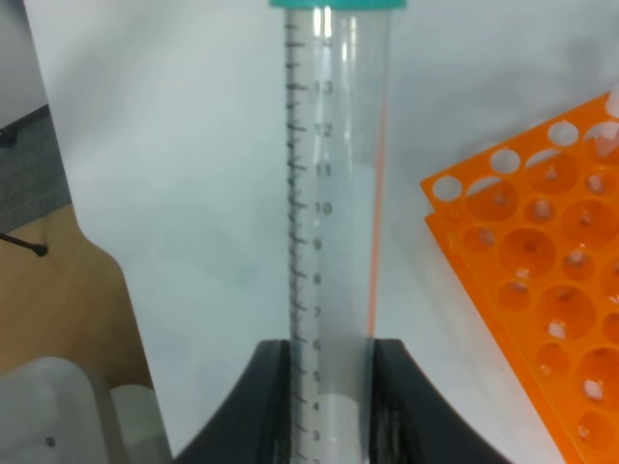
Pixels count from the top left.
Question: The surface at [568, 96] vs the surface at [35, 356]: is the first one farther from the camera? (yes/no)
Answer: no

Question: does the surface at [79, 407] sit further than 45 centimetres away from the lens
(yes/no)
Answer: yes

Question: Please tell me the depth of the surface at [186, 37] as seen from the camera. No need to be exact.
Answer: 51 centimetres

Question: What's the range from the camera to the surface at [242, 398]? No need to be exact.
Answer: 8 centimetres

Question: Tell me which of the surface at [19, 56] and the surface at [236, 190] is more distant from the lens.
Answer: the surface at [19, 56]

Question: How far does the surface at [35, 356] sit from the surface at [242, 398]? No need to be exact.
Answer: 133 centimetres

